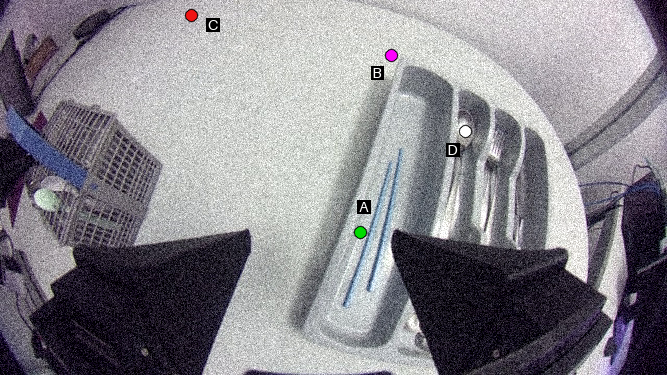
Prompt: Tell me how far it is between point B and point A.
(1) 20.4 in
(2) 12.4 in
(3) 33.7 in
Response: (2)

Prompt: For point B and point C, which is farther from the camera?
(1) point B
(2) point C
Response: (2)

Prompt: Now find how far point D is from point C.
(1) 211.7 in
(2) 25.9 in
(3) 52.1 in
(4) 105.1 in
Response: (2)

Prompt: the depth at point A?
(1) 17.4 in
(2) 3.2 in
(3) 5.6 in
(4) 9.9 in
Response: (4)

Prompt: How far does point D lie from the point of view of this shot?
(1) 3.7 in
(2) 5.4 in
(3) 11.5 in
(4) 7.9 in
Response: (3)

